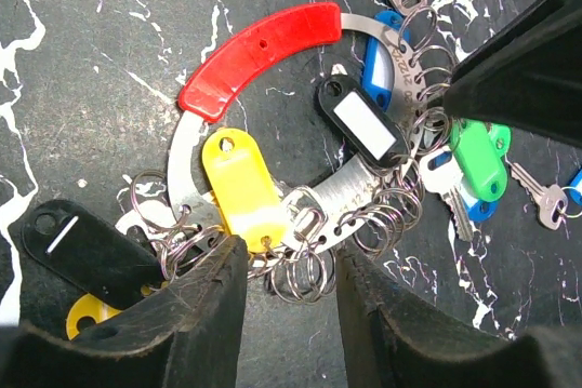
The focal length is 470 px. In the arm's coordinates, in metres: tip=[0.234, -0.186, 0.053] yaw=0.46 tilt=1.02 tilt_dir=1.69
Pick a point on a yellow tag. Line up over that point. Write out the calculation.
Yellow tag: pixel (255, 219)
Where the gripper would land: (242, 242)
Offset right in the image ≈ 0.001 m
Offset up in the image ≈ 0.009 m
Image right, in the arm's axes = (cos(yaw), sin(yaw)) = (cos(0.46), sin(0.46)) = (0.896, 0.444)
Image up, in the arm's axes = (-sin(yaw), cos(yaw)) = (-0.444, 0.896)
Move = offset right · image right + offset up · image up = 0.001 · (0.896, 0.444) + 0.009 · (-0.444, 0.896) = (-0.003, 0.009) m
New position = tip + move = (0.234, -0.186) + (-0.003, 0.009) = (0.231, -0.177) m
Distance to move = √((-0.003)² + 0.009²) = 0.009 m
Lined up already (within 0.02 m)? 0.009 < 0.02, so yes
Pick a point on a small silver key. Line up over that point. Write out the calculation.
Small silver key: pixel (549, 196)
Where the gripper would land: (242, 242)
Offset right in the image ≈ 0.187 m
Offset up in the image ≈ 0.022 m
Image right, in the arm's axes = (cos(yaw), sin(yaw)) = (cos(0.46), sin(0.46)) = (0.896, 0.444)
Image up, in the arm's axes = (-sin(yaw), cos(yaw)) = (-0.444, 0.896)
Move = offset right · image right + offset up · image up = 0.187 · (0.896, 0.444) + 0.022 · (-0.444, 0.896) = (0.158, 0.103) m
New position = tip + move = (0.234, -0.186) + (0.158, 0.103) = (0.392, -0.083) m
Distance to move = √(0.158² + 0.103²) = 0.189 m
Lined up already (within 0.02 m)? 0.189 ≥ 0.02, so no
